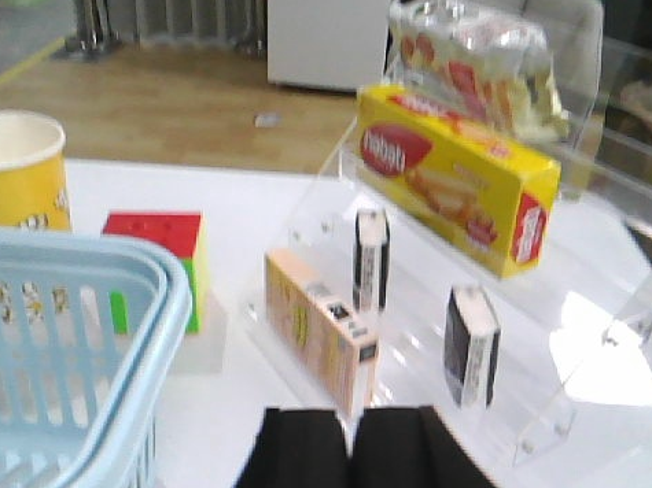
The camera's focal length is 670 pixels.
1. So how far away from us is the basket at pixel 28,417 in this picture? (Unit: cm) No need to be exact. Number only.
51
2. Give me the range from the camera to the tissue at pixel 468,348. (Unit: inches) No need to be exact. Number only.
18
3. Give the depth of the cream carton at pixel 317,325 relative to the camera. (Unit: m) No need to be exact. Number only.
0.57
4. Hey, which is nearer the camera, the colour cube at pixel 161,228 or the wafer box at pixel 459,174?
wafer box
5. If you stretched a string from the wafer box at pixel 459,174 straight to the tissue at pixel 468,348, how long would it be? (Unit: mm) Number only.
133
